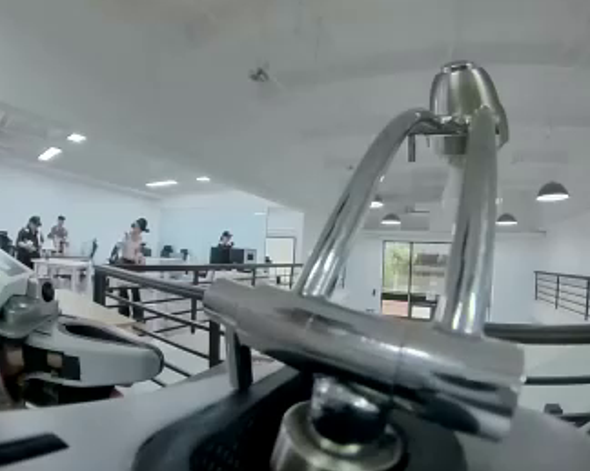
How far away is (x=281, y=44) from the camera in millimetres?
2983

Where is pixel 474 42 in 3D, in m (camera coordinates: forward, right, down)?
(2.467, 2.119, -2.295)

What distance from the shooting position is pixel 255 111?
13.913 ft

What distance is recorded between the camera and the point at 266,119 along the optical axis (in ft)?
14.691

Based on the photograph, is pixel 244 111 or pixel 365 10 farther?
pixel 244 111

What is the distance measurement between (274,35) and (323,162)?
3.470 metres

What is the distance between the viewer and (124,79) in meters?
2.961

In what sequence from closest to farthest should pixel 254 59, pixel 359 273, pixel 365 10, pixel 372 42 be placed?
pixel 365 10
pixel 372 42
pixel 254 59
pixel 359 273

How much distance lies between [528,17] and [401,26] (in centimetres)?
143.5

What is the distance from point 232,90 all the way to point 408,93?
2.689 m

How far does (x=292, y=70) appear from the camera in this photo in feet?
11.516

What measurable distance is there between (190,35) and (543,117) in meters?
5.436

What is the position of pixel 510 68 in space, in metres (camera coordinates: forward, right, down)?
(2.639, 2.803, -2.179)

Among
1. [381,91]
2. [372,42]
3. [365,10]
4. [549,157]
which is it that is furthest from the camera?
[549,157]

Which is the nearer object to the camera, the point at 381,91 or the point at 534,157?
the point at 381,91

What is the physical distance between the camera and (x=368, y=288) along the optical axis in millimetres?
8464

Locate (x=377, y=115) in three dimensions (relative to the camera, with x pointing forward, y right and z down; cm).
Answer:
(453.3, 147.4, -215.3)

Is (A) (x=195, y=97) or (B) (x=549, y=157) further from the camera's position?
(B) (x=549, y=157)

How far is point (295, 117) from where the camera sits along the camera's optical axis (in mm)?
4659

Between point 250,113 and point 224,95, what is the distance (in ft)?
1.924

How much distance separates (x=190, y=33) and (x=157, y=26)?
1.319 feet

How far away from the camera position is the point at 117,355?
0.568ft

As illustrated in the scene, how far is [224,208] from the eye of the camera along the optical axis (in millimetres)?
7445
